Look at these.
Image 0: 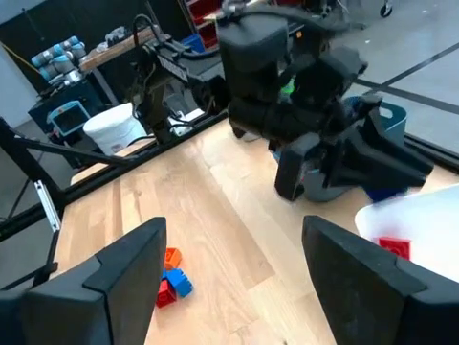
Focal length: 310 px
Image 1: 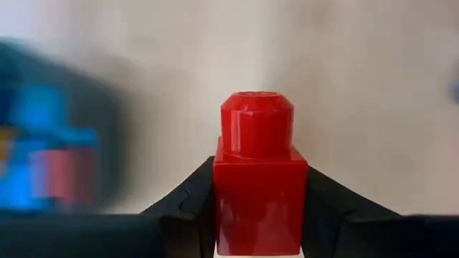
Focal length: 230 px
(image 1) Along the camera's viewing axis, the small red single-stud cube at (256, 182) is 0.08 m out.
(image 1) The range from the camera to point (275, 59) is 0.18 m.
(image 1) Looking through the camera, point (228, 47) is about 0.18 m away.
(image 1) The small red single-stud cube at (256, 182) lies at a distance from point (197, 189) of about 0.02 m.
